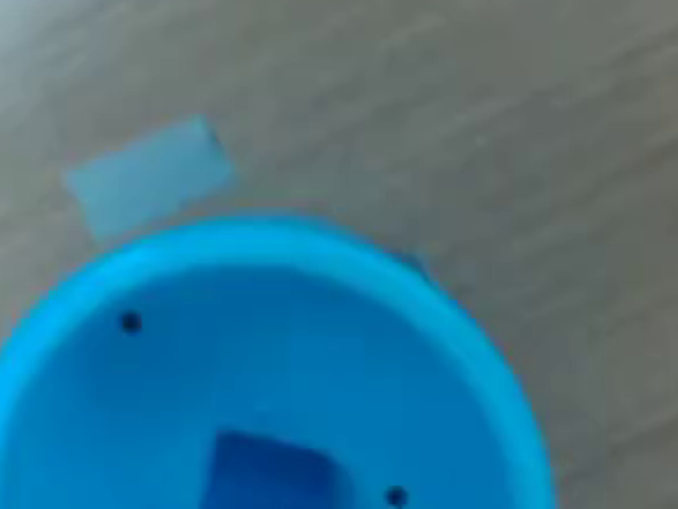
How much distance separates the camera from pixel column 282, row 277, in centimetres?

29.6 cm

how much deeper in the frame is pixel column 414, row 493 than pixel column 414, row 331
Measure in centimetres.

6.9 cm

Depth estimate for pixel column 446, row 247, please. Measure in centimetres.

30.2 cm

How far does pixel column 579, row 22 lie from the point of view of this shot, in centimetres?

29.4 cm

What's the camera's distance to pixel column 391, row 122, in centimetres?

29.7 cm

